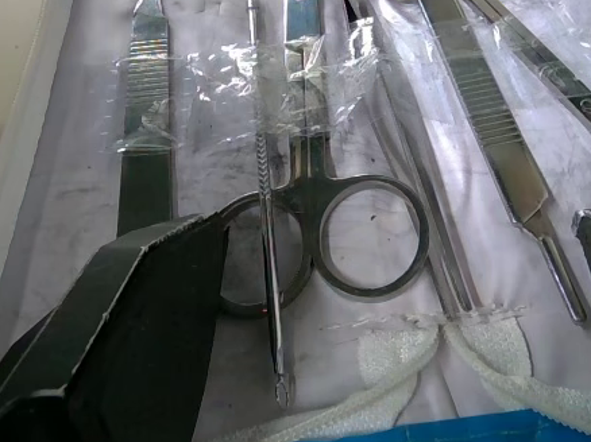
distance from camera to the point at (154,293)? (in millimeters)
72
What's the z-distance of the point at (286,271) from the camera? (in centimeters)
10.2
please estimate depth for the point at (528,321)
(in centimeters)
9.0
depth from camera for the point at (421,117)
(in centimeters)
11.8
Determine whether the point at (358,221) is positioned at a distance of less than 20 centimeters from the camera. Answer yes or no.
Yes.
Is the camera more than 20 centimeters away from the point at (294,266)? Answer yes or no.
No.
